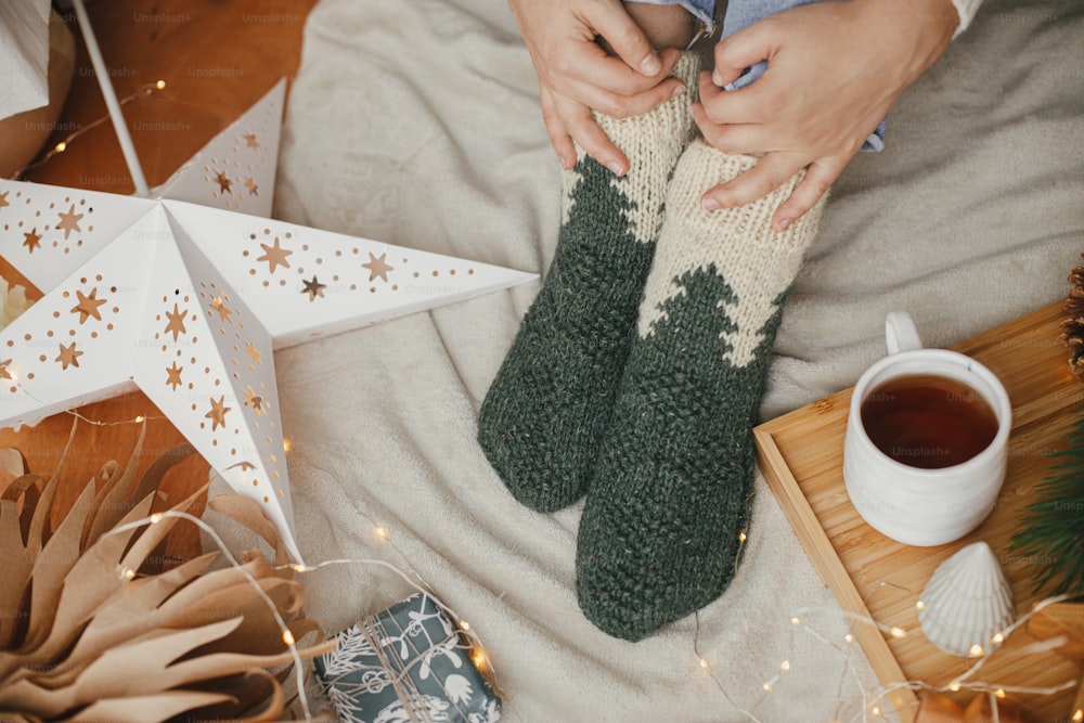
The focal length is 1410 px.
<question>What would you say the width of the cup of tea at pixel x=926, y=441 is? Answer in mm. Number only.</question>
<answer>88</answer>
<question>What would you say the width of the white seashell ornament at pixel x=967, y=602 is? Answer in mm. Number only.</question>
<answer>49</answer>
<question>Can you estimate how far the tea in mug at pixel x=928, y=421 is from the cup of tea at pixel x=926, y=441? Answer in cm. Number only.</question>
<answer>1.2</answer>
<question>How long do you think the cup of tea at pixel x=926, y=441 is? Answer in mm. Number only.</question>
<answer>126</answer>
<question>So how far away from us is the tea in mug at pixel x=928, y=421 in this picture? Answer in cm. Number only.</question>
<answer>75.7</answer>
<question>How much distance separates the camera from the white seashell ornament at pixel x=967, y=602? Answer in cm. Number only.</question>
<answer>73.1</answer>
